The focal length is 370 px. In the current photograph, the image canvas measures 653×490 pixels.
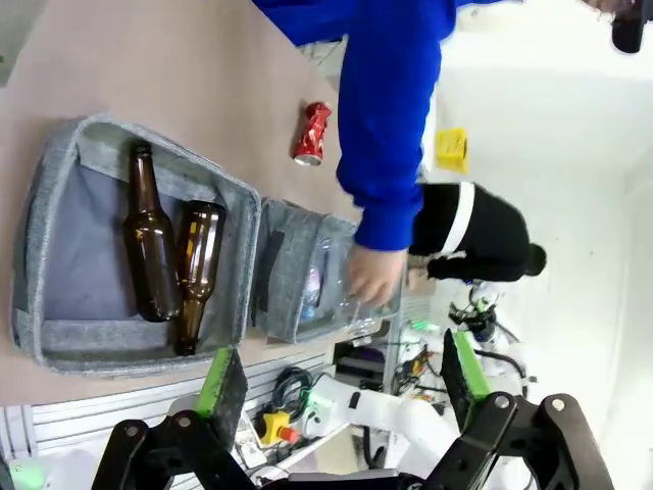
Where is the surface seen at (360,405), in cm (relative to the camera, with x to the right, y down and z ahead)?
(9.8, 45.7, 102.4)

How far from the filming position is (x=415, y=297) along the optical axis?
2557mm

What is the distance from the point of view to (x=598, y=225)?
9.363 ft

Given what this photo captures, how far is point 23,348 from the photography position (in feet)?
0.842

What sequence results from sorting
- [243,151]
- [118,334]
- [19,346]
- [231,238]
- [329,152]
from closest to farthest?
[19,346], [118,334], [231,238], [243,151], [329,152]

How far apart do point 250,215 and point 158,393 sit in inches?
15.10

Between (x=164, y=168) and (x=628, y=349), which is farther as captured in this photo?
(x=628, y=349)

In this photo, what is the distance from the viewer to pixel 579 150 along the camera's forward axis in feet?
9.067

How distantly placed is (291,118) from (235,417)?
0.625 m

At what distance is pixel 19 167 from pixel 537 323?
3732 mm

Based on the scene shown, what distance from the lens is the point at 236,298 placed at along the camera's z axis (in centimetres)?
47.9

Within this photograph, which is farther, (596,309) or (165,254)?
(596,309)

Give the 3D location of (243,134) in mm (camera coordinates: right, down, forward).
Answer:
(-131, -181, 548)

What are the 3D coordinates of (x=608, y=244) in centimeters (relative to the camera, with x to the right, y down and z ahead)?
(265.2, -5.5, 278.3)

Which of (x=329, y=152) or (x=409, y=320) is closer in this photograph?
(x=329, y=152)

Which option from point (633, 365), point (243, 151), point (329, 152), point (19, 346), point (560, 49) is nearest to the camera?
point (19, 346)

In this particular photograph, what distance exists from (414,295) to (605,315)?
2.026 metres

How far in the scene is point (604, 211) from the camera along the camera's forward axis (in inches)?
111.17

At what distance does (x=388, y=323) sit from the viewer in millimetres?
2238

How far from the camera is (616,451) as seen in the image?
242.2cm

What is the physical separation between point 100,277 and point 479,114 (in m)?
3.209

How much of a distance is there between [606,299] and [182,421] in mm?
3768

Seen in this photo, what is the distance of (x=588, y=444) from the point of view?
6.8 centimetres
